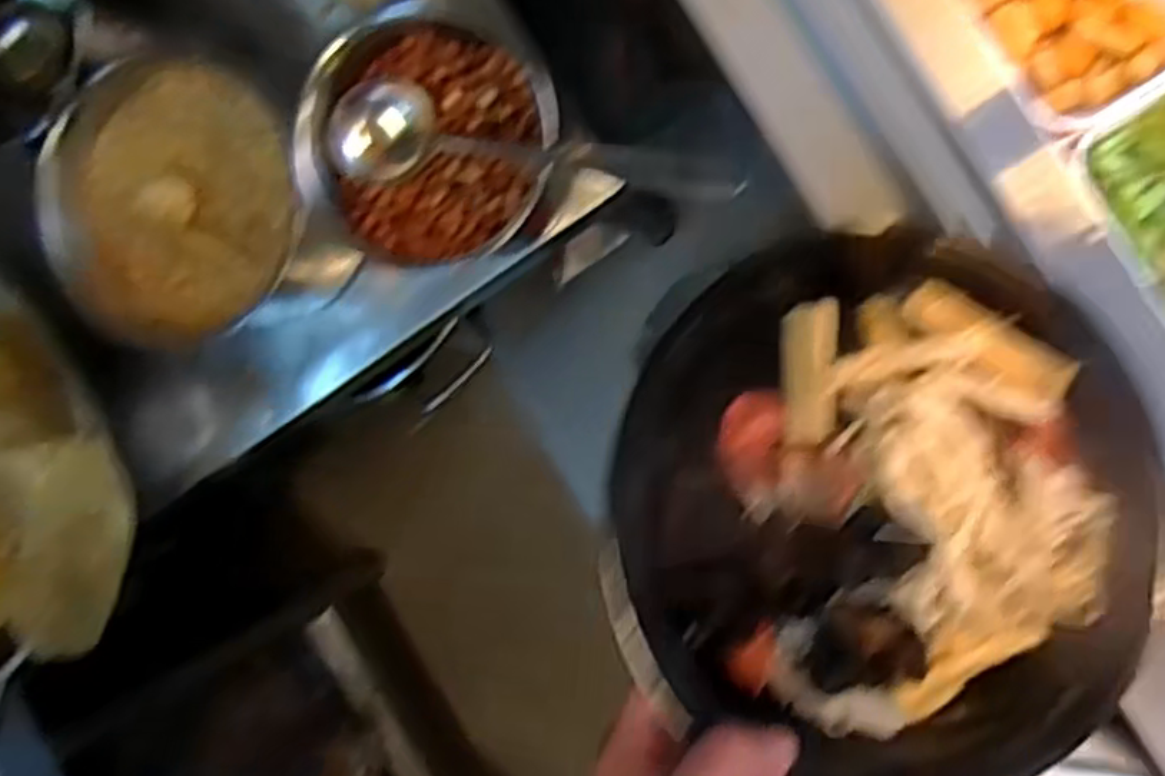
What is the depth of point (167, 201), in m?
0.601
